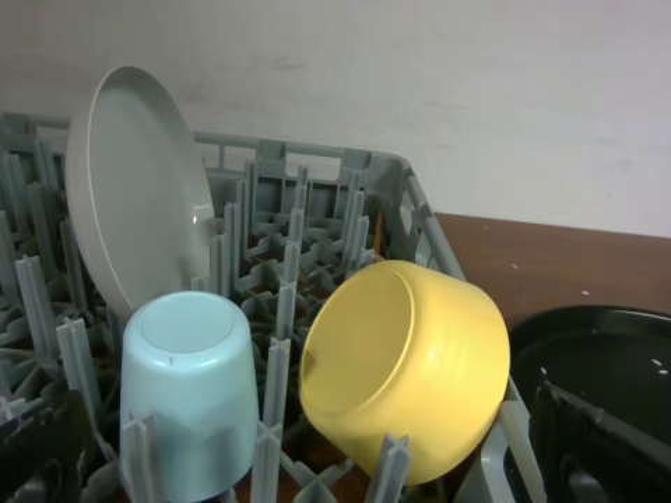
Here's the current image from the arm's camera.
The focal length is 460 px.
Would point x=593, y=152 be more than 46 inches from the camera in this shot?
No

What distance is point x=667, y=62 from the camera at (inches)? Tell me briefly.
About 21.7 inches from the camera.

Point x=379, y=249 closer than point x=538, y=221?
Yes

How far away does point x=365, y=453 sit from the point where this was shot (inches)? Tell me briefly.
Estimated at 8.2 inches.

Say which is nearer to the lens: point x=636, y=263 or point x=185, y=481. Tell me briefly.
Point x=185, y=481.

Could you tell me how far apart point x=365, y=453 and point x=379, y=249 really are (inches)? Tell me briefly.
Looks like 11.9 inches.

